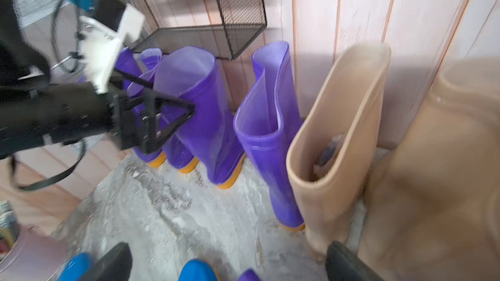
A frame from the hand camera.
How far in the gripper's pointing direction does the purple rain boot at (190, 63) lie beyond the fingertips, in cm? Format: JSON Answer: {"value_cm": 28.4}
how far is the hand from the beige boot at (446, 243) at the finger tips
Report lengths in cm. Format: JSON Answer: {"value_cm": 15.9}
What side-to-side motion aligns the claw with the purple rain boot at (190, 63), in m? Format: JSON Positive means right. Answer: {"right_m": -0.068}
